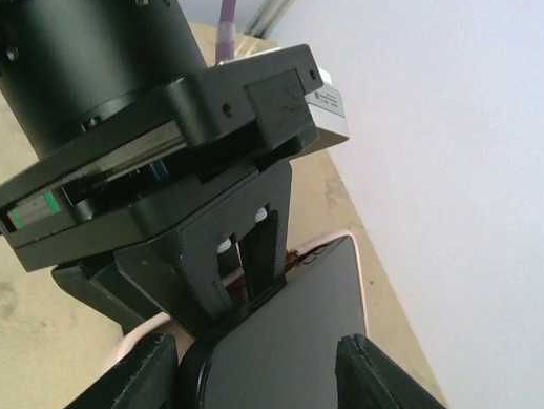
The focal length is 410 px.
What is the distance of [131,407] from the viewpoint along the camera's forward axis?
0.06m

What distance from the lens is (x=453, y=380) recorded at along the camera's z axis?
547 mm

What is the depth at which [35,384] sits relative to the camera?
0.30 m

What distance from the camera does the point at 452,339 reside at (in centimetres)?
54.6

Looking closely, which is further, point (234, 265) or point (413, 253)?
point (413, 253)

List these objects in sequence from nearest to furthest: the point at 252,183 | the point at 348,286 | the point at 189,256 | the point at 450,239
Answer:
1. the point at 189,256
2. the point at 252,183
3. the point at 348,286
4. the point at 450,239

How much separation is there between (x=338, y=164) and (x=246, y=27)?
0.32 m

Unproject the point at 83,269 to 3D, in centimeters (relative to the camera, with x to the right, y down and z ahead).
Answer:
(-5.4, 1.9, 11.4)

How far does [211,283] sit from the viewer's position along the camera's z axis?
0.353ft

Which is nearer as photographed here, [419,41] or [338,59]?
[419,41]

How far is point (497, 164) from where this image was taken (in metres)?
0.49

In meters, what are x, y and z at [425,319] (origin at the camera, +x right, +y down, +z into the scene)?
(0.212, 0.158, 0.572)

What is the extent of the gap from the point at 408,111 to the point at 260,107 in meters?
0.53

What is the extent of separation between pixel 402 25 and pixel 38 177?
575 millimetres

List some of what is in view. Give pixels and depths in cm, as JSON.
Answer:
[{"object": "phone", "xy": [280, 384], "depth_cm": 12.4}]

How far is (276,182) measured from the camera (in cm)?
13.6

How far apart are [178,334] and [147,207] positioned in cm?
4.6

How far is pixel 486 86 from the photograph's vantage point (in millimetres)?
496
